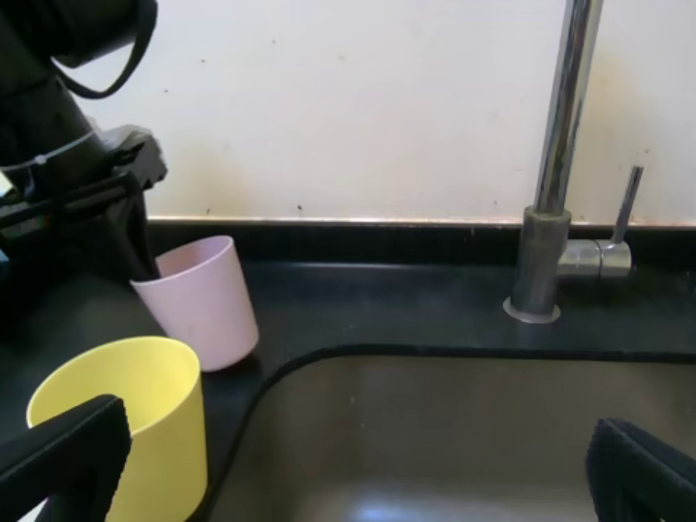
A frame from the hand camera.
Q1. If the yellow cup @ <142, 369> were nudged slightly to the left in the image, would the gap between it and the tap @ <554, 255> in the photo shrink?
A1. no

Q2. To wedge a folded napkin into the gap between the tap @ <554, 255> and the pink cup @ <196, 299>, which side of the pink cup @ <196, 299> should it go against, from the camera's view: left or right?
A2. right

Q3. Scanning the photo from top to bottom, which of the yellow cup @ <142, 369> or the tap @ <554, 255> would you reach first?
A3. the tap

Q4. Which is nearer to bumping into the bottom border of the picture: the tap @ <554, 255> or the yellow cup @ <142, 369>?
A4. the yellow cup

